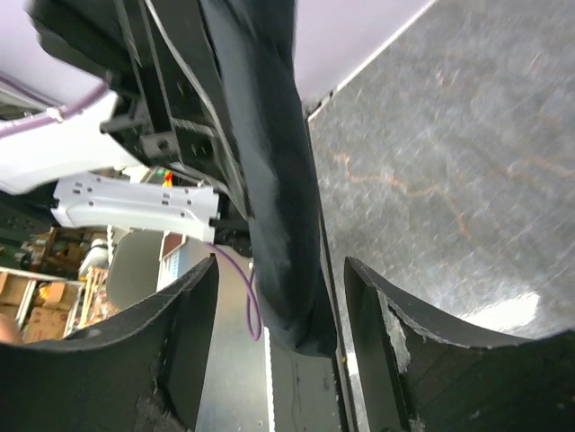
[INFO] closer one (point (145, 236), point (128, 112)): point (128, 112)
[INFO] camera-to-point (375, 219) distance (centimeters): 45.4
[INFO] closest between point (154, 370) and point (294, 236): point (154, 370)
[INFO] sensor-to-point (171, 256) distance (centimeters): 94.9
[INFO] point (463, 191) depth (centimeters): 37.4
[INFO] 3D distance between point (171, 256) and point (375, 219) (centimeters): 66.1
